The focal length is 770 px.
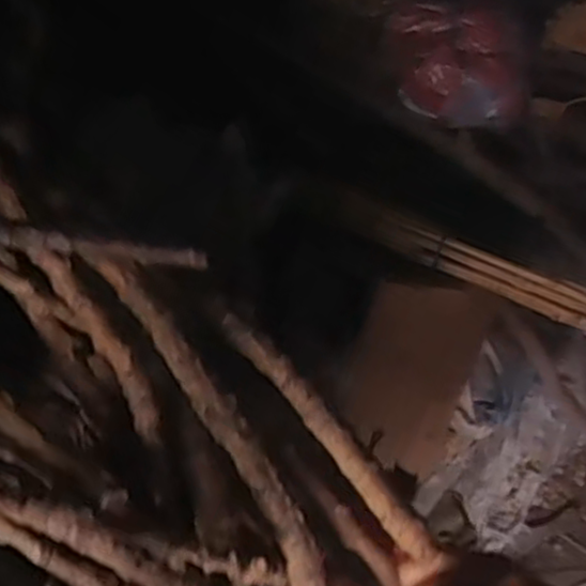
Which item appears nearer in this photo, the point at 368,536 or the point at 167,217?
the point at 368,536

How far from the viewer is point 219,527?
0.372 meters

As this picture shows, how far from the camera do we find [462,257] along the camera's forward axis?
754mm

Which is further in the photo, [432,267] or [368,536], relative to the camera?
[432,267]

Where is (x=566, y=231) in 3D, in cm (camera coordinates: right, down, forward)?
(38.1, -8.6, 103.4)

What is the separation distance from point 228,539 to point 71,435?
92 mm

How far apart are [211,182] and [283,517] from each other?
418mm

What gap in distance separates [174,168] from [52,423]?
1.224ft

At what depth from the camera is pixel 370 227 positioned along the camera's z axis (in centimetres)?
78.0

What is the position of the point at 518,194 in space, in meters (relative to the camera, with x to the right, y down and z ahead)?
(0.307, -0.135, 1.015)

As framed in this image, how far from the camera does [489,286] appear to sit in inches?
29.93

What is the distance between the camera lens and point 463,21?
0.909 metres

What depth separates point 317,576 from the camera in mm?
368

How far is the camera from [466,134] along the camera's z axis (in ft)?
3.139

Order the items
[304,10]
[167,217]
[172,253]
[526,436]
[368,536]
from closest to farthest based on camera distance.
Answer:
[172,253], [368,536], [167,217], [304,10], [526,436]

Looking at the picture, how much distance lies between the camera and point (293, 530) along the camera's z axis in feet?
1.216

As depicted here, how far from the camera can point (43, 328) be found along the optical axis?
1.222 ft

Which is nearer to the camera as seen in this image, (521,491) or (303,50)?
(303,50)

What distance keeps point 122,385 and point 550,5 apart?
0.982 metres

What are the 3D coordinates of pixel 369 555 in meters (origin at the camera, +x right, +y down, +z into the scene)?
(0.040, 0.133, 0.401)

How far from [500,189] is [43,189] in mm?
762

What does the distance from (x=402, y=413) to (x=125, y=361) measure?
0.584m

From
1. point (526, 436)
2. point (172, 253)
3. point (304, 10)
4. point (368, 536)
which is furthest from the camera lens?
point (526, 436)
